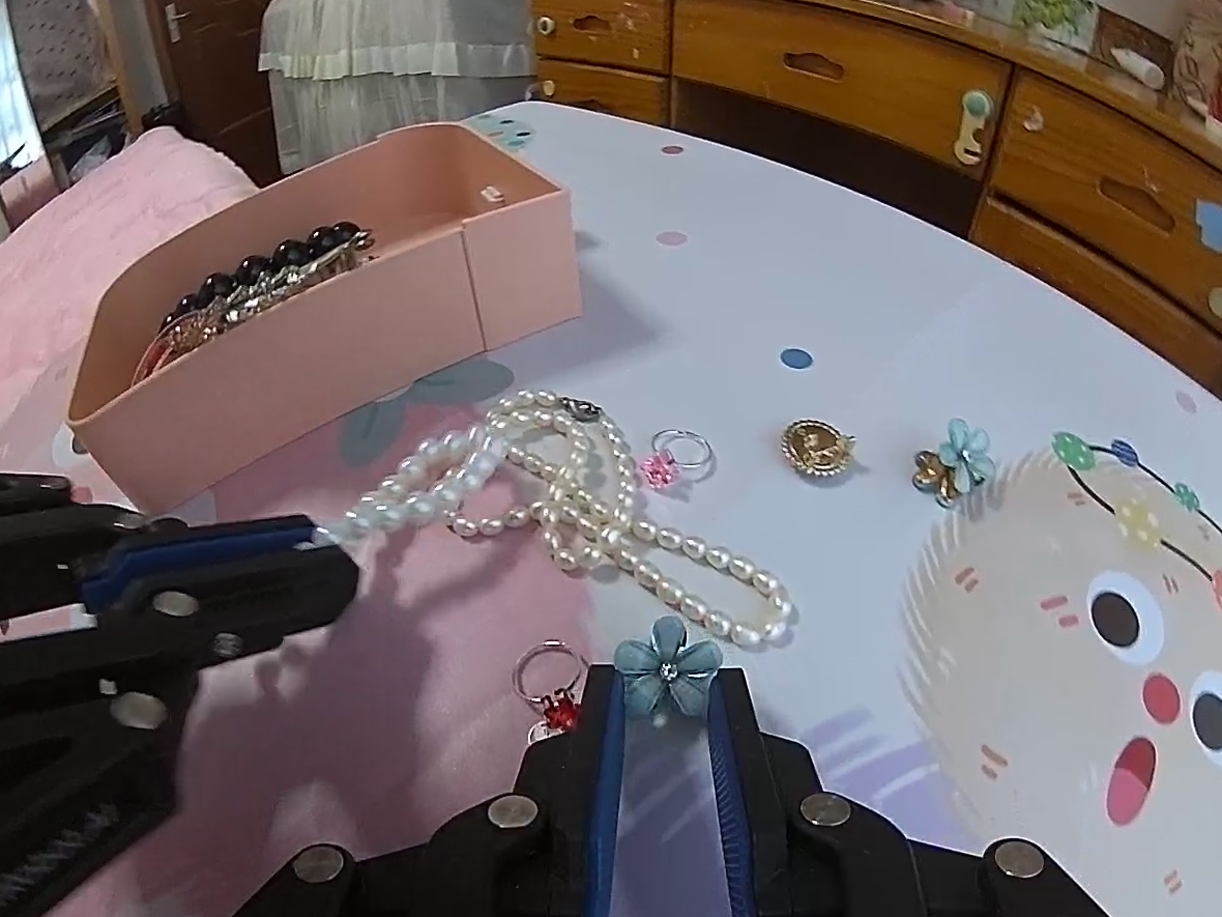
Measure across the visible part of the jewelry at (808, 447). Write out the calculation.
Physical size ≈ 2.1 cm
Endpoints: (781, 442), (852, 455)
Apparent size = sqrt((852 - 781)^2 + (455 - 442)^2) = 72 px
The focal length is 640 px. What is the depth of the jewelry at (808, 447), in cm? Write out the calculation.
Distance = focal length * physical size / apparent size = 640 * 2.1 / 72 = 18.7 cm
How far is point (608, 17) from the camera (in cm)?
77.2
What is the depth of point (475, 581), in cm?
15.3
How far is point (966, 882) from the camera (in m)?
0.07
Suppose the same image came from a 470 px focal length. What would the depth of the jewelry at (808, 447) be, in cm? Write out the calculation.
Distance = focal length * physical size / apparent size = 470 * 2.1 / 72 = 13.7 cm
